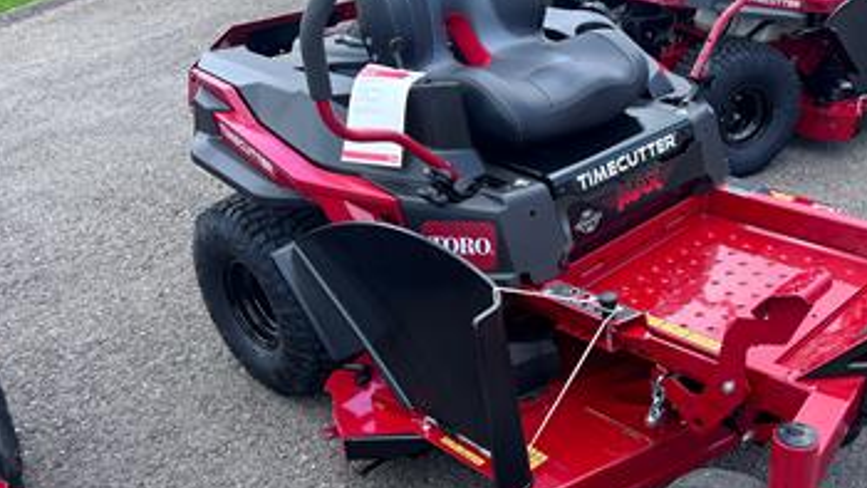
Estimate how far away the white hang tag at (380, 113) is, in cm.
273.4
